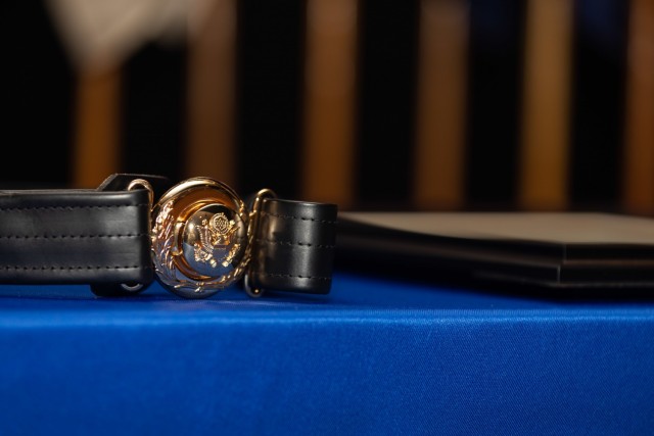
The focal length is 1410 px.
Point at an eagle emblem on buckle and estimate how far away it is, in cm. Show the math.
Pixel: (216, 240)
Opposite edges: (212, 265), (221, 212)
Apparent size = sqrt((221 - 212)^2 + (265 - 212)^2) = 54 px
Real size ≈ 2.6 cm
Distance from the camera = focal length * real size / apparent size = 1410 * 2.6 / 54 = 67.9 cm
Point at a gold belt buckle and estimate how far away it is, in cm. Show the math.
Pixel: (201, 236)
Opposite edges: (197, 297), (205, 178)
Apparent size = sqrt((205 - 197)^2 + (297 - 178)^2) = 119 px
Real size ≈ 5.8 cm
Distance from the camera = focal length * real size / apparent size = 1410 * 5.8 / 119 = 68.7 cm
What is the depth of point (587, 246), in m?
0.695
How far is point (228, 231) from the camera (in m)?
0.685
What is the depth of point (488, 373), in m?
0.651
